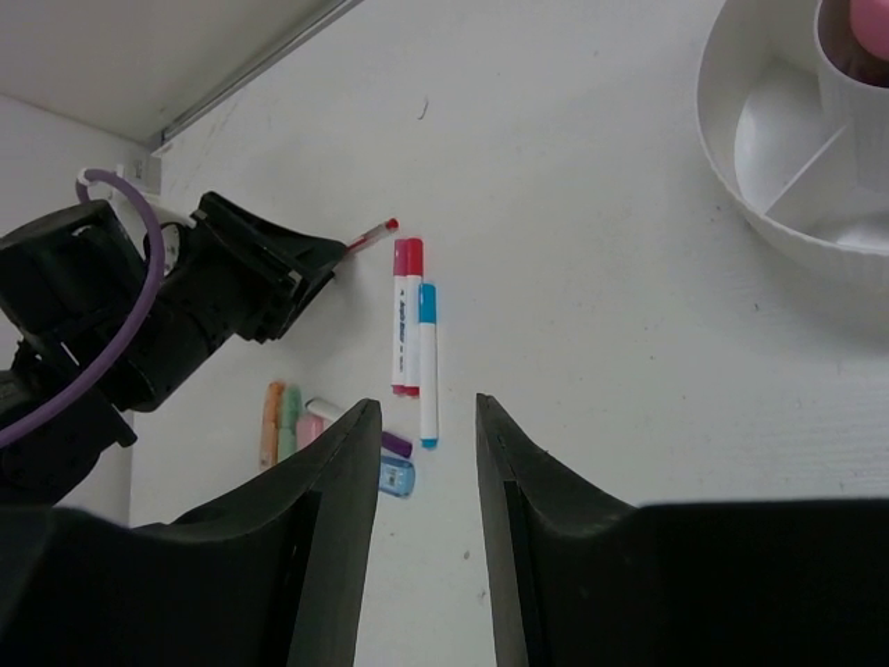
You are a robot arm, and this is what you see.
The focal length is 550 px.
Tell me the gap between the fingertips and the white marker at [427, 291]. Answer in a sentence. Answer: I estimate 0.274 m.
